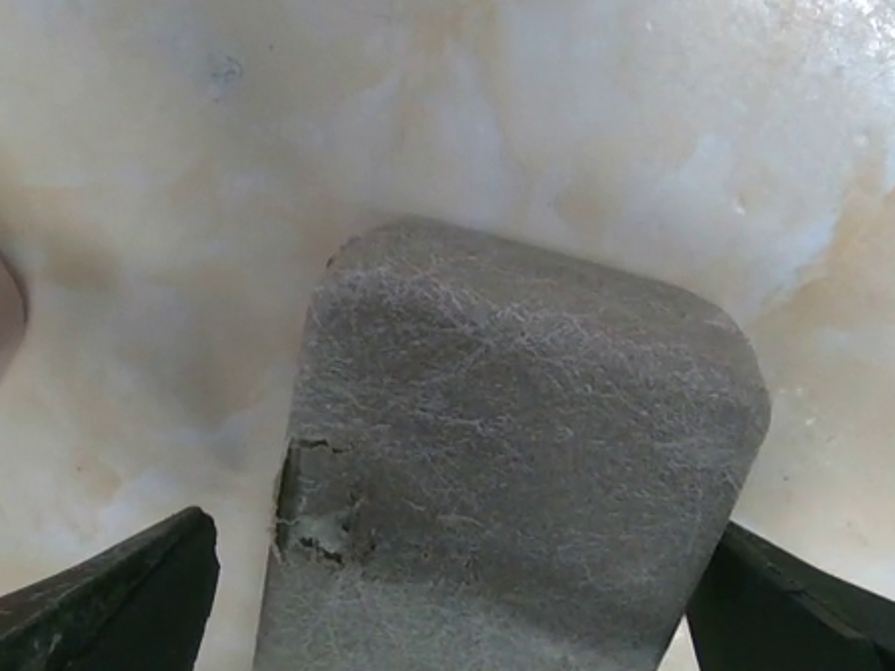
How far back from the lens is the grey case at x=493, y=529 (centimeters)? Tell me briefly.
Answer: About 11.7 centimeters.
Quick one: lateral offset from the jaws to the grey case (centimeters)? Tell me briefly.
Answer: It's 0.7 centimeters to the right.
